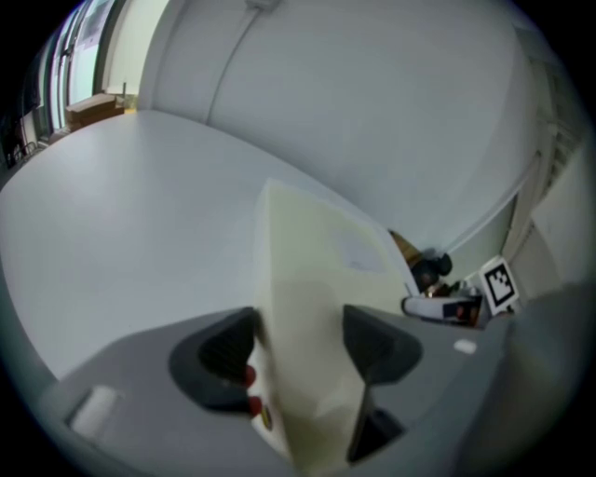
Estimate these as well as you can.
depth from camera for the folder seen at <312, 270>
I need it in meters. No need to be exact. ~0.10m
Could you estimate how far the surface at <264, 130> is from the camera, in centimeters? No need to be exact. ~43cm
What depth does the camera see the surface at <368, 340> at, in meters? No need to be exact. ~0.06m
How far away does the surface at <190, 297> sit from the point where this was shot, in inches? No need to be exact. ~5in
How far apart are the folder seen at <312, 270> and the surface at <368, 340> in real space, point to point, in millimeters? ~59mm
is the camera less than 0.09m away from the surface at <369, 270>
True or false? false
